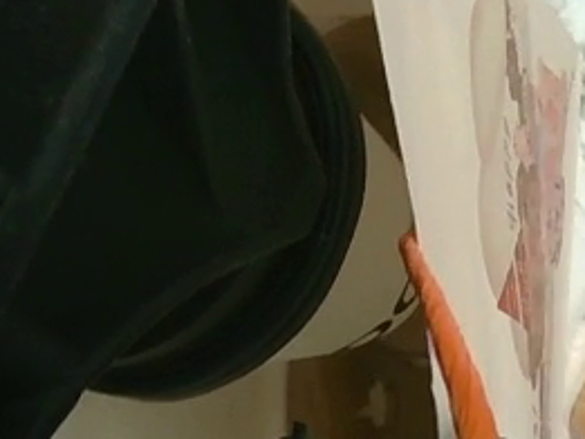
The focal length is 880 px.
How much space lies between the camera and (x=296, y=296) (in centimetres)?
16.4

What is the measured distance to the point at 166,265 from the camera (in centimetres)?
12.0

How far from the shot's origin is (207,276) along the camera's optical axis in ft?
0.42

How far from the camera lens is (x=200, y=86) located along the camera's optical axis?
0.389 feet

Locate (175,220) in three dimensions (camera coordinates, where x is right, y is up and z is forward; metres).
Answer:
(-0.015, 0.000, 0.122)

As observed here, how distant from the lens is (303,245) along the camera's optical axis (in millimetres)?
161

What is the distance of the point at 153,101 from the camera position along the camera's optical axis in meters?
0.12

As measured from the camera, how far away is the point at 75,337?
0.335 feet

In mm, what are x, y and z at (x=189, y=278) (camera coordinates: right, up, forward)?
(-14, -8, 124)

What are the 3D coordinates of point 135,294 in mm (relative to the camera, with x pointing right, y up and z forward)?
(-19, -10, 113)

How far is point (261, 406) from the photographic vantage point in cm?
39.4

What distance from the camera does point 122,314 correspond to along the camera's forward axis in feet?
0.36
